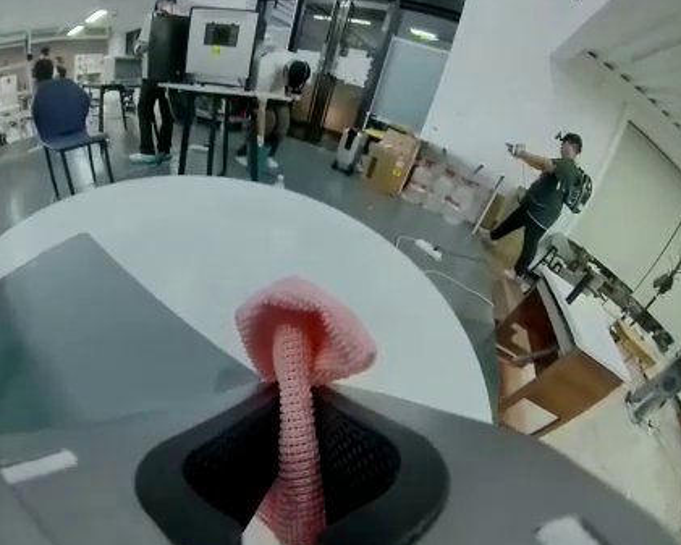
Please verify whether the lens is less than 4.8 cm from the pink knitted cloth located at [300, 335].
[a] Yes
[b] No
b
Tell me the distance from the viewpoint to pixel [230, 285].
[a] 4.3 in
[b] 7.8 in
b
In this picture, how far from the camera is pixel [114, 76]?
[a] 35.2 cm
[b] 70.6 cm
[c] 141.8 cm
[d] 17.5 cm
c
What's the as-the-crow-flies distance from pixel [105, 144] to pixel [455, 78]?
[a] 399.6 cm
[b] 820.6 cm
a
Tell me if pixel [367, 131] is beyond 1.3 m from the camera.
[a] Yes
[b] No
a
